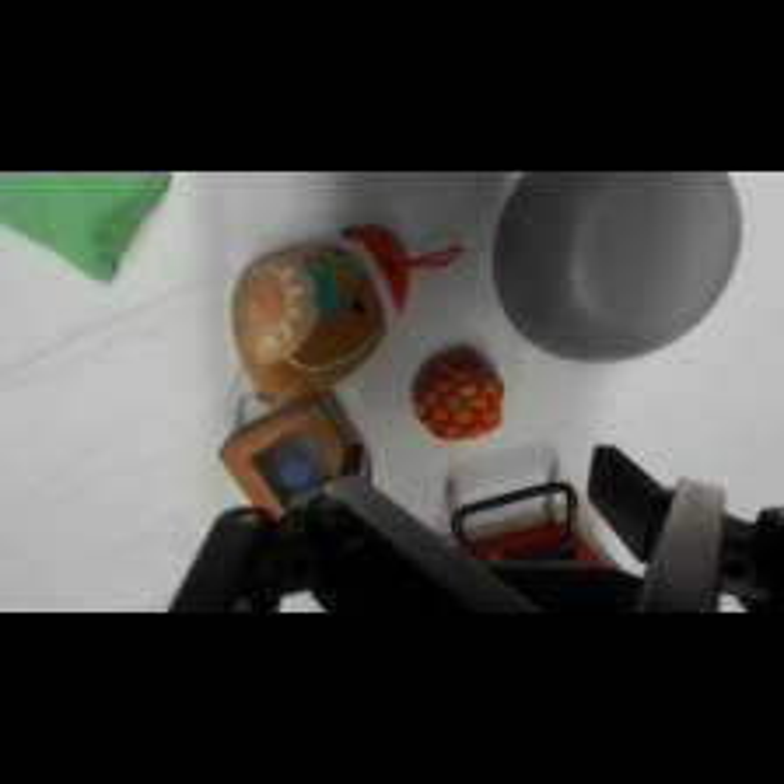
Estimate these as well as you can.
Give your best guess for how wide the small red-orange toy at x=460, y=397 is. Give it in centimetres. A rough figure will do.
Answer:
6 centimetres
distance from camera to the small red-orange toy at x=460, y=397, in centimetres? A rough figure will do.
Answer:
31 centimetres
